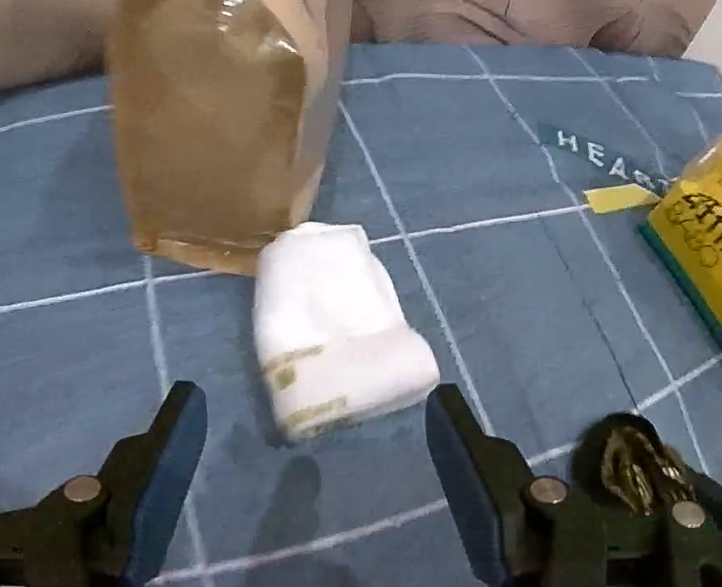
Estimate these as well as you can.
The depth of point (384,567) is 169mm.
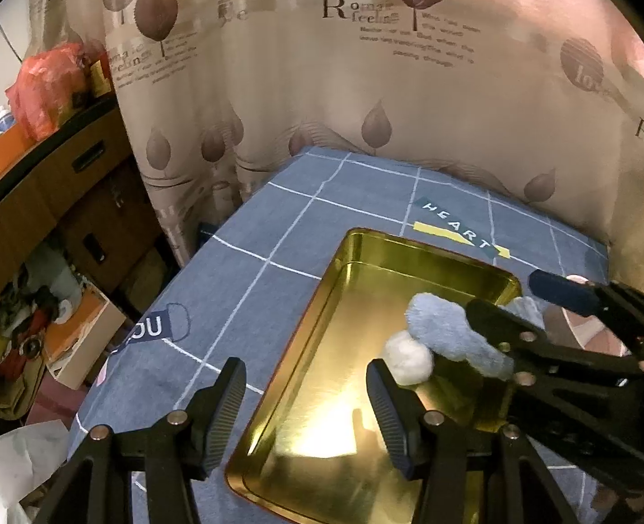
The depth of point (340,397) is 192mm.
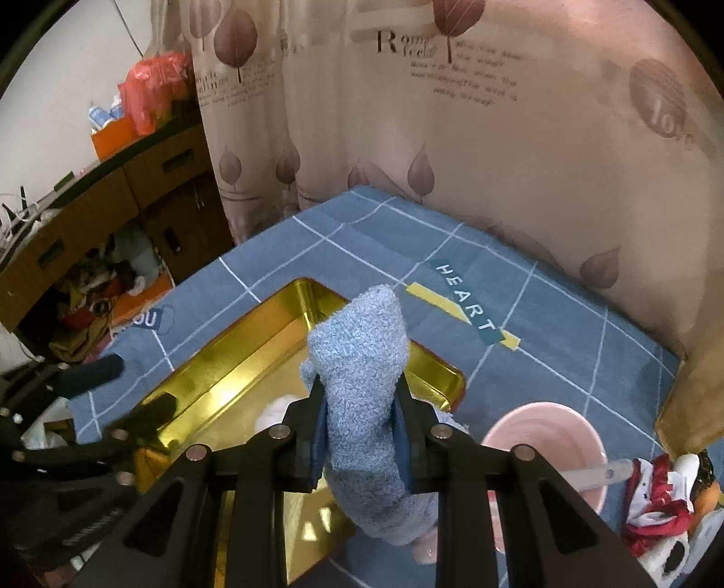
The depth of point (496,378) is 227mm.
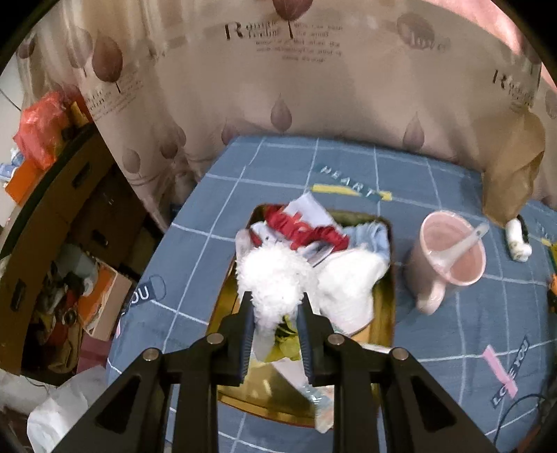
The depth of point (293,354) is 120mm.
